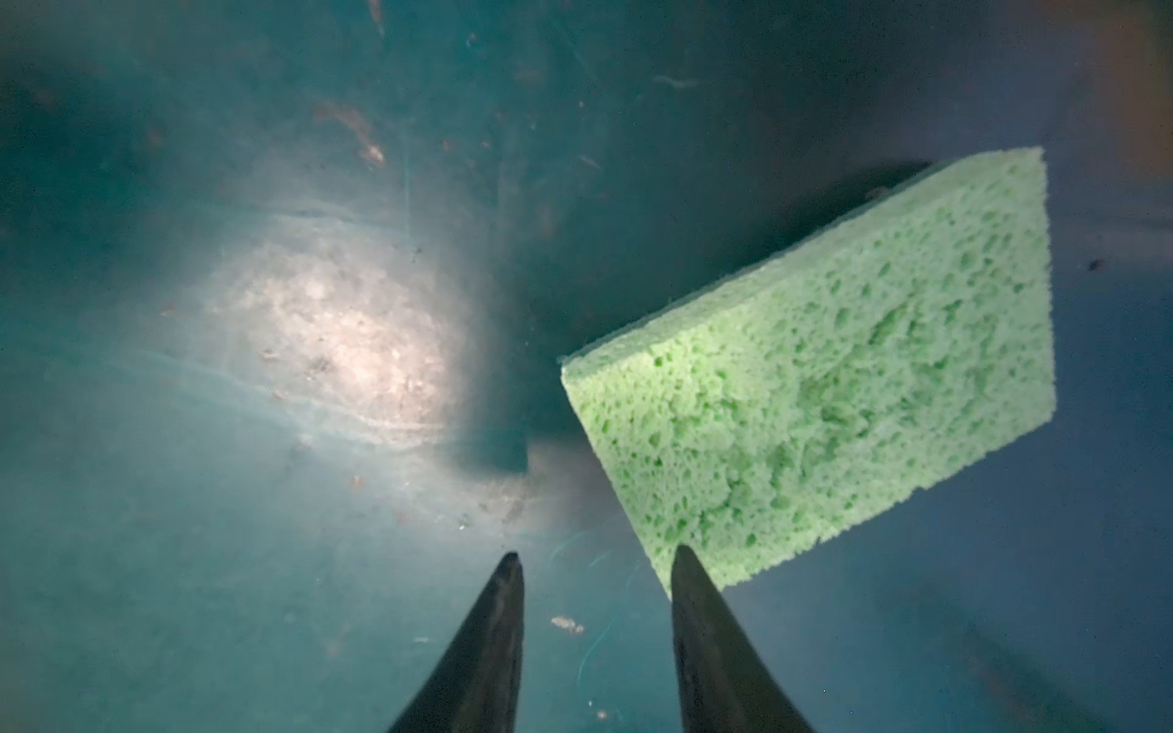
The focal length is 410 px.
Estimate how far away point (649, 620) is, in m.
0.141
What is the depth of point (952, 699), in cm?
18.4
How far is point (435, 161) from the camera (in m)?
0.092
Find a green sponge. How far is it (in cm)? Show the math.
Location: (825, 380)
Edge pixels: (615, 491), (1050, 265)
Size in pixels = √((1050 − 615)² + (491 − 265)²) = 490 px
Real size ≈ 11.2 cm
Depth = focal length × real size / size in pixels = 410 × 11.2 / 490 = 9.4 cm
